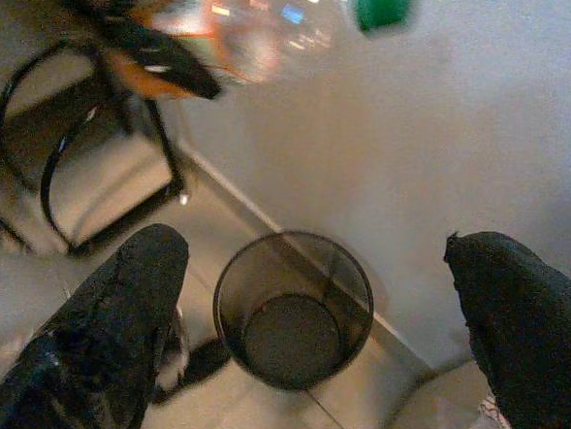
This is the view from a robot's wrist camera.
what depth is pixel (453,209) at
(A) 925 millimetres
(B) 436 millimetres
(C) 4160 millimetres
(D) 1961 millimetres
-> B
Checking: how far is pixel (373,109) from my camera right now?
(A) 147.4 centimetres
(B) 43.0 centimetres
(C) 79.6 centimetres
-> B
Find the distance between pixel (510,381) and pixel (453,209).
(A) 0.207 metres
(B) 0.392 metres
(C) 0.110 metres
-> B
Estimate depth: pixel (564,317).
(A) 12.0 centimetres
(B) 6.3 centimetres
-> B
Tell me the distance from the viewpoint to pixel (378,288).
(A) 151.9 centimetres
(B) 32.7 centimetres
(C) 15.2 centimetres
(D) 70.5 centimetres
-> D
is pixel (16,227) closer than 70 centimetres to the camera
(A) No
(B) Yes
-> A
